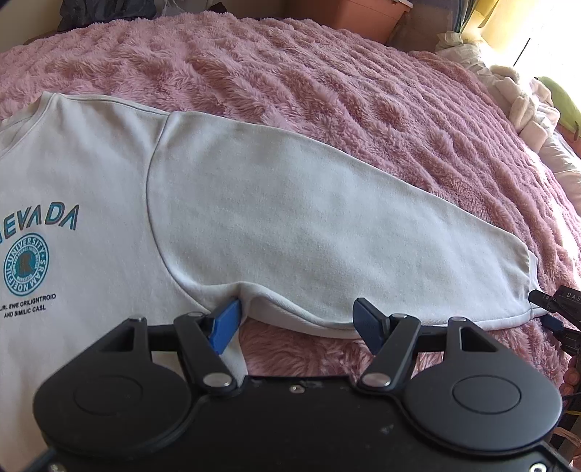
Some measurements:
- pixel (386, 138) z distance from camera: 12 inches
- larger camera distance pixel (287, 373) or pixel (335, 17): pixel (335, 17)
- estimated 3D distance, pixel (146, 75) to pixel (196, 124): 5 inches
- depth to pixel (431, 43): 35 inches
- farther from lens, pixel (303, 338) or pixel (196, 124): pixel (196, 124)
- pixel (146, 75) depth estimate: 10 inches
